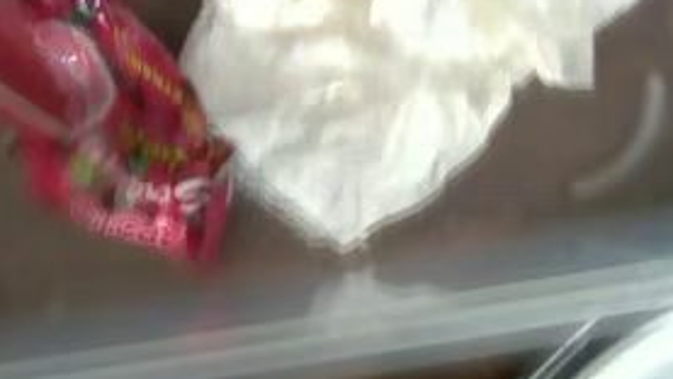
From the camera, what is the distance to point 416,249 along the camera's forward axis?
23.2 centimetres

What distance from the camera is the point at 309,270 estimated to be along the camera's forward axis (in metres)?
0.233

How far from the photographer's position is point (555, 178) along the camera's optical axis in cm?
23.0

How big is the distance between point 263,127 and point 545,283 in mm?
92

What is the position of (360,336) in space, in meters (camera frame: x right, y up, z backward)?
(0.007, -0.043, -0.231)

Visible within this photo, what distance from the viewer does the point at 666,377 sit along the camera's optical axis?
8.45 inches

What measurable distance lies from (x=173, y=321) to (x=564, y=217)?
0.391ft

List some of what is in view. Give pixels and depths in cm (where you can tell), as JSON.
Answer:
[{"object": "clear tub", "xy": [253, 351]}, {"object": "red wrapper", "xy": [98, 110], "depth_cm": 21.5}, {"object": "crumpled white napkin", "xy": [438, 1], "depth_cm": 20.1}]

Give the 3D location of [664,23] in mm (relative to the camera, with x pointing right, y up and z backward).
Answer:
(93, 47, -230)

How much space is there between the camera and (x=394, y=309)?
0.231 m

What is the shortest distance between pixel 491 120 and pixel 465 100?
1.1 centimetres

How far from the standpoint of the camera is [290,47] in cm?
20.6

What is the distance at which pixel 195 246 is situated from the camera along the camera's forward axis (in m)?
0.224

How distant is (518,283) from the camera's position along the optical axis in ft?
0.752

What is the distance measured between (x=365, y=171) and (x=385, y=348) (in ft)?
0.179
